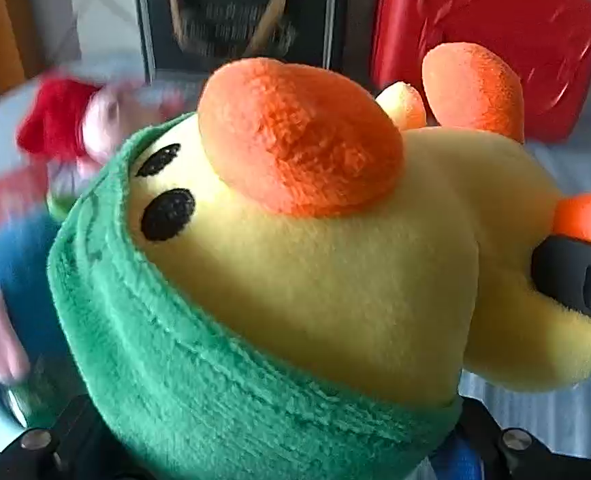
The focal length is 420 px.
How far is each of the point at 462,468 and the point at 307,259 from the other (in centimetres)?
5.7

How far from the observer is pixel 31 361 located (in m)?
0.23

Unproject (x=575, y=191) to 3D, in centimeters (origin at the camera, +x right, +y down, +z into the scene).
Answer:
(36.1, -6.2, 44.9)

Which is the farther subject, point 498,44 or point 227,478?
point 498,44

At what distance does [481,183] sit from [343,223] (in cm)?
5.2

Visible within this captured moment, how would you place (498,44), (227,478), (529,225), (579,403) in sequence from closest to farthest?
(227,478)
(529,225)
(579,403)
(498,44)

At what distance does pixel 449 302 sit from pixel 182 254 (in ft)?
0.17

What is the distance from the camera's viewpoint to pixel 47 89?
389mm

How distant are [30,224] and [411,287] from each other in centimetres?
26.0

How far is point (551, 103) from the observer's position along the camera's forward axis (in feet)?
1.48

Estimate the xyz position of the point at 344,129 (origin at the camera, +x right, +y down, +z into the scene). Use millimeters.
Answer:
(9, -20, 75)

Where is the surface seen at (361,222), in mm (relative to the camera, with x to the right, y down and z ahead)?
(12, -3, 77)

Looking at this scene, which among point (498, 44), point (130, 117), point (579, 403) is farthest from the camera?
point (498, 44)

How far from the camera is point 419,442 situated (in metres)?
0.07

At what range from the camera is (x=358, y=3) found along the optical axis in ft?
1.89

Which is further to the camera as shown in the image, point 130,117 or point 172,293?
point 130,117

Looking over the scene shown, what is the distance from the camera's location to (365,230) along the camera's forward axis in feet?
0.25

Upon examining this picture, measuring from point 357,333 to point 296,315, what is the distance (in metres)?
0.01

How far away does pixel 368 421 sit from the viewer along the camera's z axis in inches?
2.64

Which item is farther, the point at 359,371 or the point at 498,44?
the point at 498,44

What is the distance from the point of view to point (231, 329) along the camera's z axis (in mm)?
69

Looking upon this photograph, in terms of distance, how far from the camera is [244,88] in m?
0.07

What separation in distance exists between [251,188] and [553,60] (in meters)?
0.52
